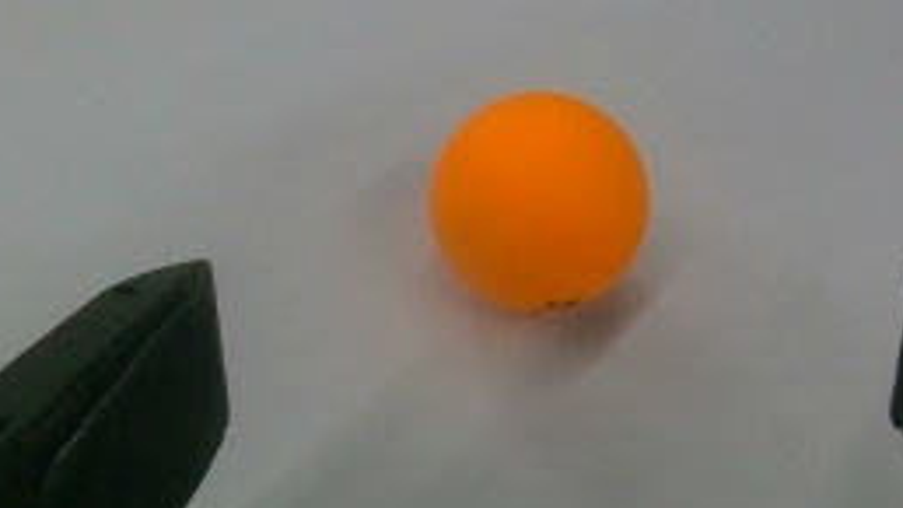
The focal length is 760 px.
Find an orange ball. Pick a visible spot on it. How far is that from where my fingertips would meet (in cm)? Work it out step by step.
Where the fingertips would meet: pixel (548, 296), depth ≈ 11.4 cm
Orange ball: pixel (537, 176), depth ≈ 12.6 cm
Forward = object depth − fingertip depth = 12.6 − 11.4 = 1.2 cm
Right of the fingertips ≈ -0.1 cm
Down from the fingertips ≈ -1.9 cm
Total distance = √(forward² + right² + down²) = √(1.2² + (-0.1)² + (-1.9)²) = 2.2 cm
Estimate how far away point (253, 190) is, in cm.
16.3
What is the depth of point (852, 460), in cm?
13.8
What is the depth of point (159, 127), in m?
0.171
